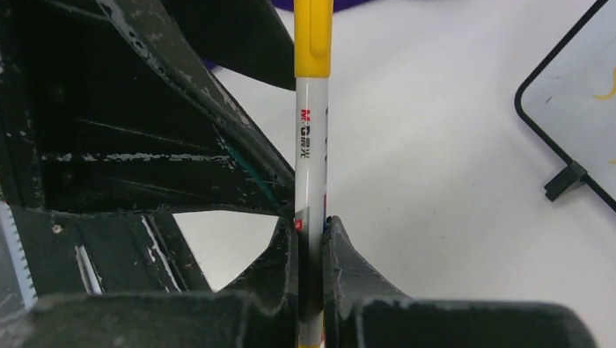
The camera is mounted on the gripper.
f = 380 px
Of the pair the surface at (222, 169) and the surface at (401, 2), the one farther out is the surface at (401, 2).
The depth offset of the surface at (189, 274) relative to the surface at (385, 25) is -3.6 inches.
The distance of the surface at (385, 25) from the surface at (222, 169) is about 14.3 inches.
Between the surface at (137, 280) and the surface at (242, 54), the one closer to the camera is the surface at (242, 54).
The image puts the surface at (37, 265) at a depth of 14.2 inches.
